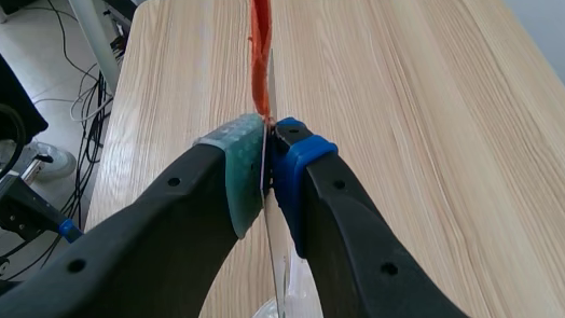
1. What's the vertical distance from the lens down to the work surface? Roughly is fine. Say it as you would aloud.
Forty centimetres.
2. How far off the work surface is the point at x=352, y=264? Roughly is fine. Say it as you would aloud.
Thirty-four centimetres.
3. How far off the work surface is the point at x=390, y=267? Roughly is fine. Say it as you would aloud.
Thirty-four centimetres.
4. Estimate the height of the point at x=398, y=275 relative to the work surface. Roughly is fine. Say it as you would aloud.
Thirty-four centimetres.
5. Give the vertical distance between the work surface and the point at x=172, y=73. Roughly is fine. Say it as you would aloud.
Zero centimetres.
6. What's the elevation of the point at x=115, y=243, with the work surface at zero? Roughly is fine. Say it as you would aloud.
Thirty-four centimetres.
